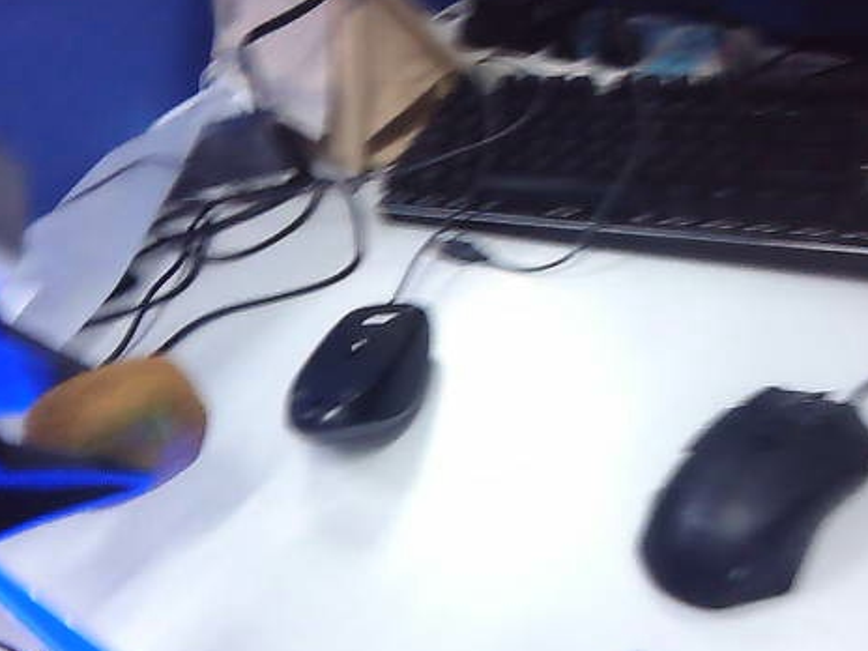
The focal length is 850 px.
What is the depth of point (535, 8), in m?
0.622
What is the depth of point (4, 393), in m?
0.344
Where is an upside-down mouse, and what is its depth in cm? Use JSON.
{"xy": [361, 371], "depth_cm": 41.6}
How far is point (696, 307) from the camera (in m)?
0.467
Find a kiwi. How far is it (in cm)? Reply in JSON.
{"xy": [118, 410], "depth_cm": 32.9}
